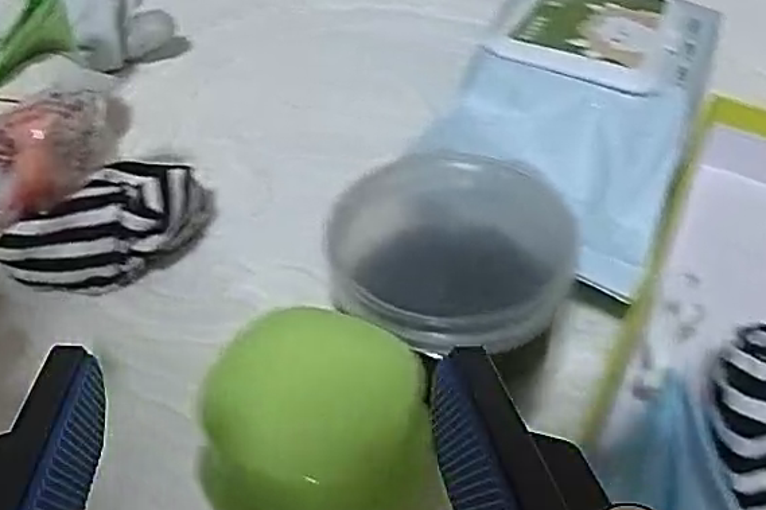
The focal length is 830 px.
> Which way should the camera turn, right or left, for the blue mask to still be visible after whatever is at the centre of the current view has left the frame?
right
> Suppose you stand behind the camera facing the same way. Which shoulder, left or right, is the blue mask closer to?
right
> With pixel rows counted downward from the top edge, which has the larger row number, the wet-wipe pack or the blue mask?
the blue mask
